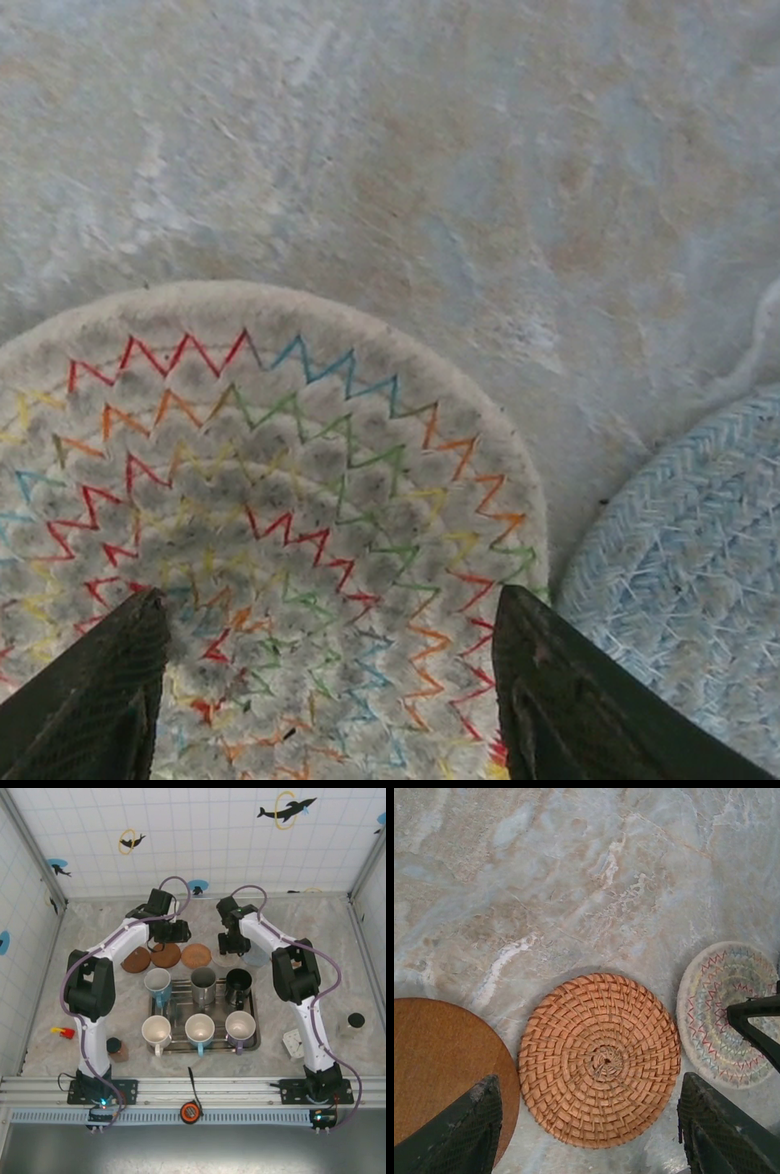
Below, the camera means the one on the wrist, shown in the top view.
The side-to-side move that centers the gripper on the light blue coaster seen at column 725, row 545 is 5.9 cm to the right.
